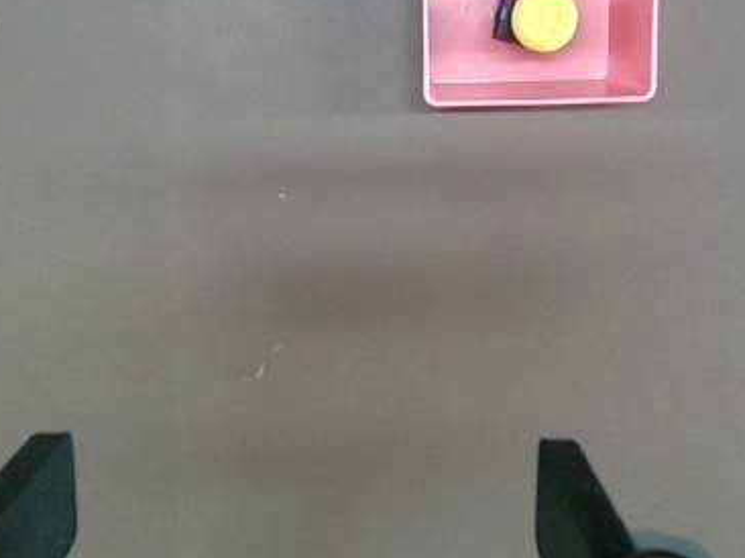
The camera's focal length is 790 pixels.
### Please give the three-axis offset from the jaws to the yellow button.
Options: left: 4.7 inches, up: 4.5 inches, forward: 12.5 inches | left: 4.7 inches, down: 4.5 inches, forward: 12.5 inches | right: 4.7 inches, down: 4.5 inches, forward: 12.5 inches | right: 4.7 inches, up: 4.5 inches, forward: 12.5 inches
right: 4.7 inches, up: 4.5 inches, forward: 12.5 inches

